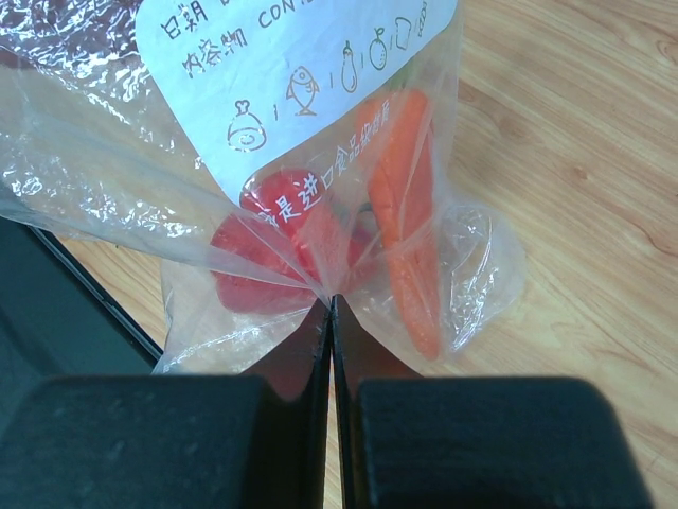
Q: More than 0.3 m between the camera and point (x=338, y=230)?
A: No.
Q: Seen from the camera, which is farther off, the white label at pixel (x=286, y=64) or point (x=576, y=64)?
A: Point (x=576, y=64).
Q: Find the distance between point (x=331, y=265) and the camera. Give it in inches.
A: 5.7 in.
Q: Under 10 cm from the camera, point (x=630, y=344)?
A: No.
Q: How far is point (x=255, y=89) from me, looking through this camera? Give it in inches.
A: 4.4 in.
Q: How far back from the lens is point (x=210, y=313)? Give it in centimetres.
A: 27.8 cm.
